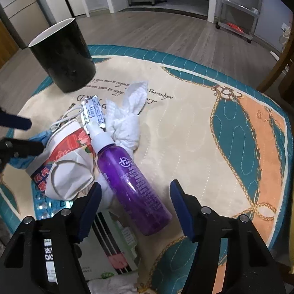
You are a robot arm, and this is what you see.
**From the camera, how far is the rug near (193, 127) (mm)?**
164

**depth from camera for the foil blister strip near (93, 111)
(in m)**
0.171

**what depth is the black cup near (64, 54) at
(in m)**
0.135

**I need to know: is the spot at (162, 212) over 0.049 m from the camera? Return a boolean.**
true

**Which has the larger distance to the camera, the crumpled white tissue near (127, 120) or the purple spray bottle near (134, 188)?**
crumpled white tissue

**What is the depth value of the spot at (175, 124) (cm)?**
16.7

